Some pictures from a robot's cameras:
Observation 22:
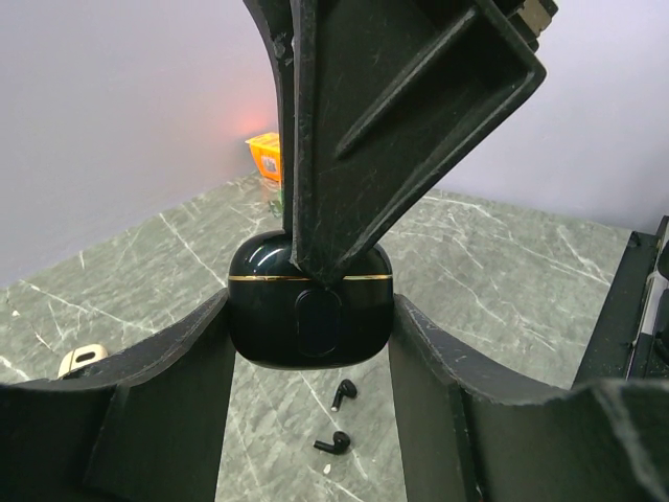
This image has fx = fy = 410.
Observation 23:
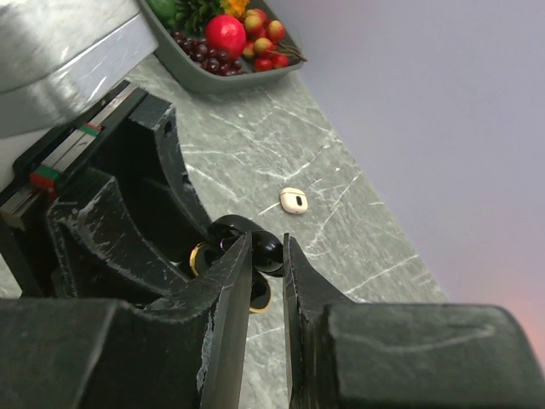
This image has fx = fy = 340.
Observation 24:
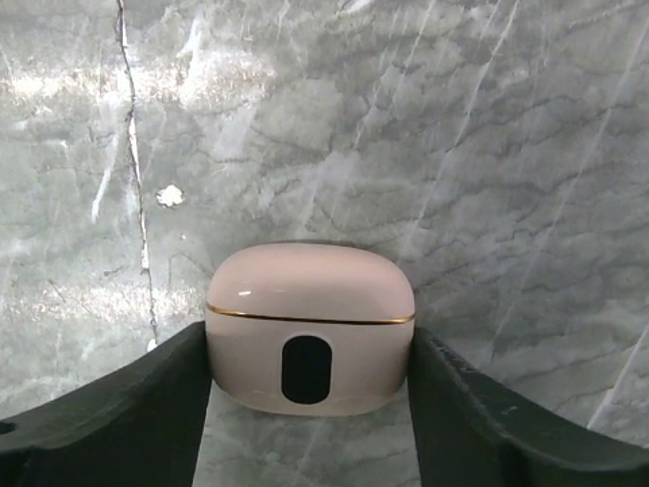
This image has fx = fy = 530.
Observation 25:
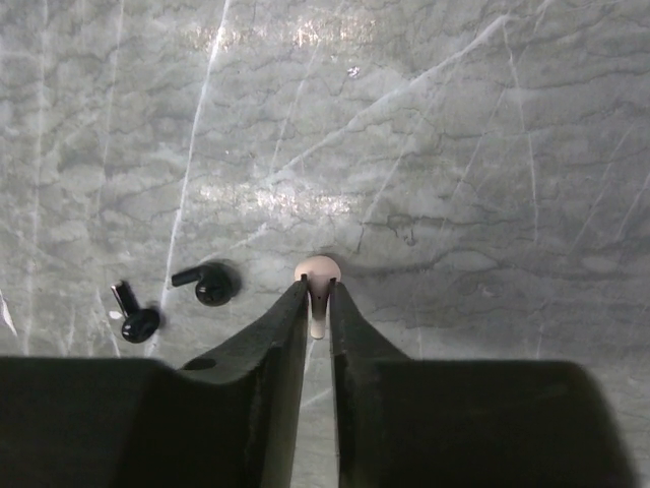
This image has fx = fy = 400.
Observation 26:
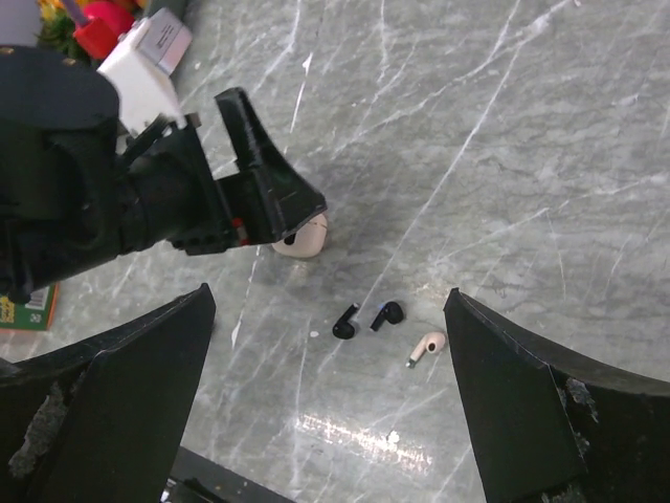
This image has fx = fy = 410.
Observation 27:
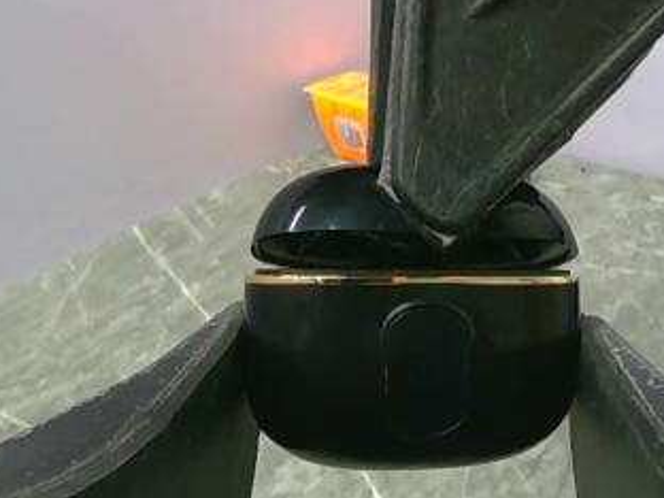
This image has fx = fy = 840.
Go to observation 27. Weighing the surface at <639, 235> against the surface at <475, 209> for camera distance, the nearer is the surface at <475, 209>.
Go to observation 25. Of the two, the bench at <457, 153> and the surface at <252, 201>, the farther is the surface at <252, 201>.
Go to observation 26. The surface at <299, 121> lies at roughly 43.6 cm from the camera.
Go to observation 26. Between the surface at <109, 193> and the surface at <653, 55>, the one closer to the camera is the surface at <109, 193>.
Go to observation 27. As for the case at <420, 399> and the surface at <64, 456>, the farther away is the case at <420, 399>.
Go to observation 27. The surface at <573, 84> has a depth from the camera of 12.3 cm.
